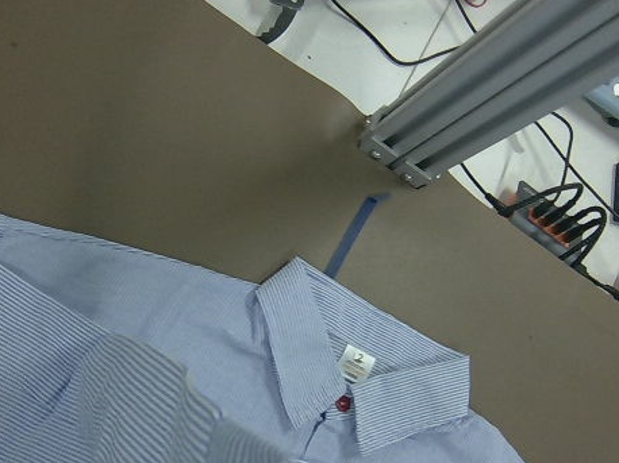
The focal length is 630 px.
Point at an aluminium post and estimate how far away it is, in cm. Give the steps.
Pixel: (508, 73)
Edge pixels: (501, 14), (555, 109)
Apparent size = √((555 - 501)² + (109 - 14)²) = 109 px
Real size ≈ 6.6 cm
Depth = focal length · real size / apparent size = 630 · 6.6 / 109 = 38.1 cm
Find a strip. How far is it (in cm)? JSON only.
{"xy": [353, 235], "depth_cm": 49.4}
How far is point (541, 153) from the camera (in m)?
0.693
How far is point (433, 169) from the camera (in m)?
0.487
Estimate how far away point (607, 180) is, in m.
0.726
